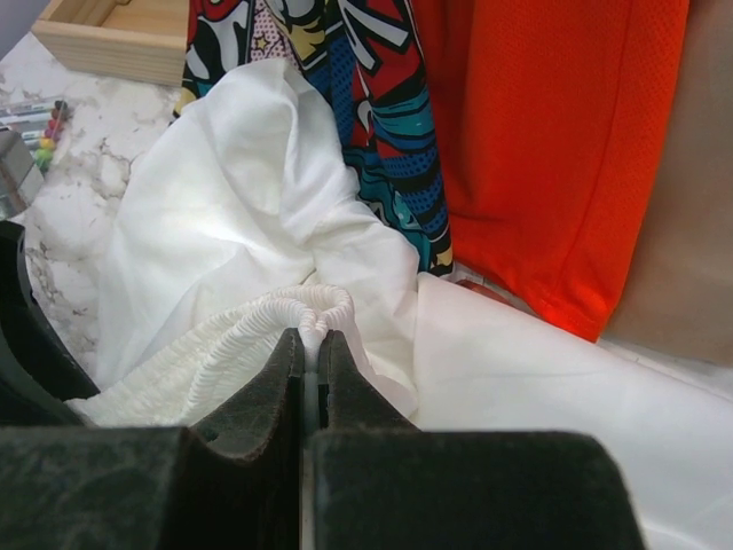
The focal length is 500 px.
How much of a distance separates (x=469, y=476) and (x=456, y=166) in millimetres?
250

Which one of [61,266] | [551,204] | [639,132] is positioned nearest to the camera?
[639,132]

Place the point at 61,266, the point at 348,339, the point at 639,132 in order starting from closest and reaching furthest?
1. the point at 348,339
2. the point at 639,132
3. the point at 61,266

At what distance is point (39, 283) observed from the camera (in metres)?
0.417

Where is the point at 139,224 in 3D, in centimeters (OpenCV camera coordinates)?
(-16.3, -3.6, 34.6)

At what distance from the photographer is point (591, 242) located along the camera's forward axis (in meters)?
0.242

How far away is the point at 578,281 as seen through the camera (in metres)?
0.265

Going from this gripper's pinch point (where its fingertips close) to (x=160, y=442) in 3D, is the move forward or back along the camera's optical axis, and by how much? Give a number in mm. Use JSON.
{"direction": "back", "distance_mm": 116}

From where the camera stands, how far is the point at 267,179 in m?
0.285

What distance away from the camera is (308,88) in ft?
0.888

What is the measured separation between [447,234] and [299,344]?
15.4 cm

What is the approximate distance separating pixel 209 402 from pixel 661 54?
0.198 metres

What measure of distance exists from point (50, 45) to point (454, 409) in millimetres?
552

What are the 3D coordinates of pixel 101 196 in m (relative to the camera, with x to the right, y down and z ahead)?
(-0.245, -0.073, 0.444)

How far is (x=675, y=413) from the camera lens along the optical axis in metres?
0.222

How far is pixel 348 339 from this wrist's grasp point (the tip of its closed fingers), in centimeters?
0.9

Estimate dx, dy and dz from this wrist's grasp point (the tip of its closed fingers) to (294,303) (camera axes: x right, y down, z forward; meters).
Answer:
(-0.009, -0.011, 0.010)

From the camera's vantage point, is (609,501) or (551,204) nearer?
(609,501)

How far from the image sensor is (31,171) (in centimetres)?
19.4

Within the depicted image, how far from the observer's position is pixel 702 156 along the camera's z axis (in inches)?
7.40

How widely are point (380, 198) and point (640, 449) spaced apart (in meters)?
0.172

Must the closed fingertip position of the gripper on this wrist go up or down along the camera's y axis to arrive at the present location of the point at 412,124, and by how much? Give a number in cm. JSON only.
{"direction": "up", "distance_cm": 8.5}

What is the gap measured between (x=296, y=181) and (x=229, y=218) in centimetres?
7.3

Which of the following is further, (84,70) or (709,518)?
(84,70)

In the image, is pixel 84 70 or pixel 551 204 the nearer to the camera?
pixel 551 204

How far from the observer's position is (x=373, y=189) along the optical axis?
27.5 cm

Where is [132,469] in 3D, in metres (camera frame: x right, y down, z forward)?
(-0.015, 0.013, 0.031)
